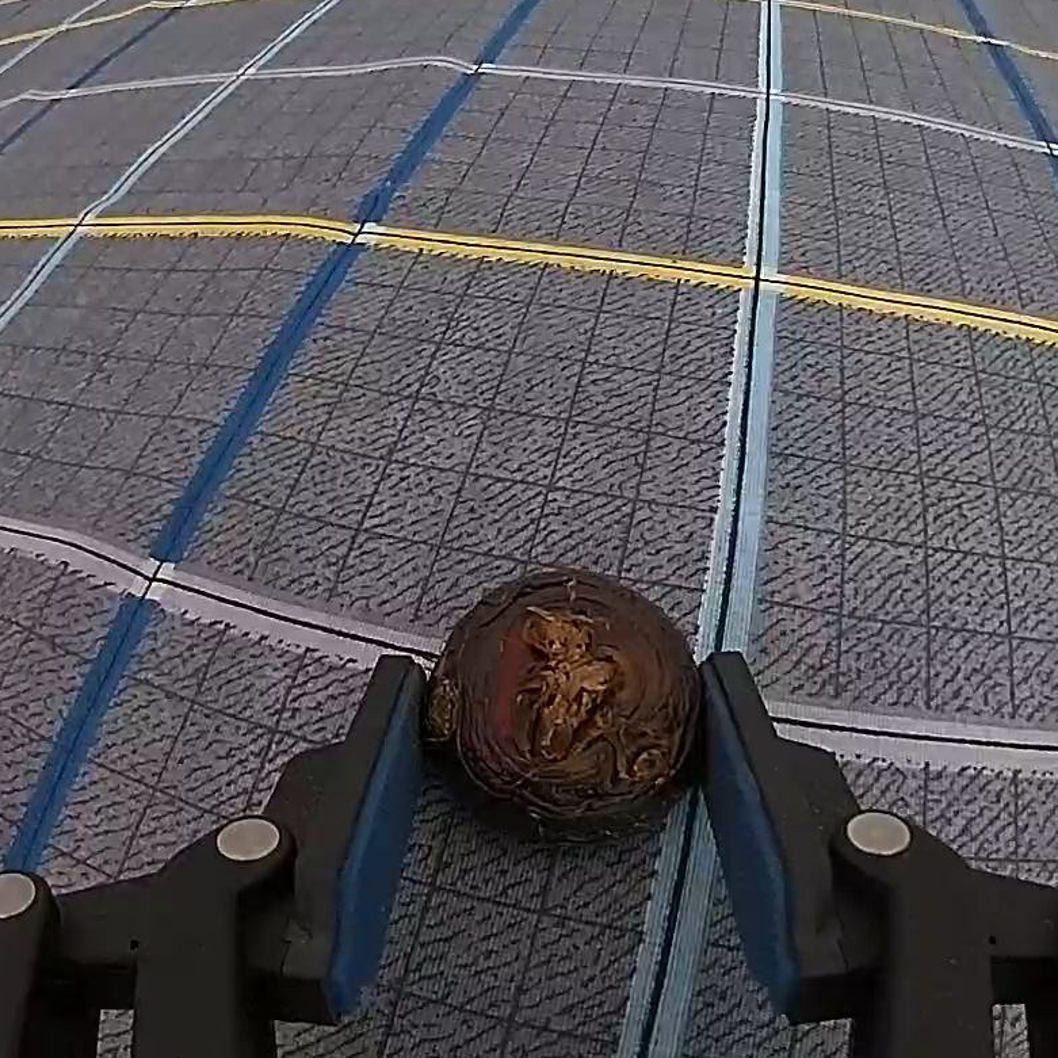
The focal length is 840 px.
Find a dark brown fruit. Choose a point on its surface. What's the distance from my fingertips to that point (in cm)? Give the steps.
Where the fingertips would meet: pixel (564, 694), depth: about 12.9 cm
Dark brown fruit: pixel (565, 686), depth: about 10.2 cm
Forward = object depth - fingertip depth = 10.2 - 12.9 = -2.7 cm
Right of the fingertips: about 0.0 cm
Down from the fingertips: about -0.9 cm
Straight-line distance = sqrt(forward^2 + right^2 + down^2) = sqrt((-2.7)^2 + 0.0^2 + (-0.9)^2) = 2.8 cm
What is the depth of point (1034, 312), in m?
0.182
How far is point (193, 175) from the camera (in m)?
0.239
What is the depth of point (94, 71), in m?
0.323
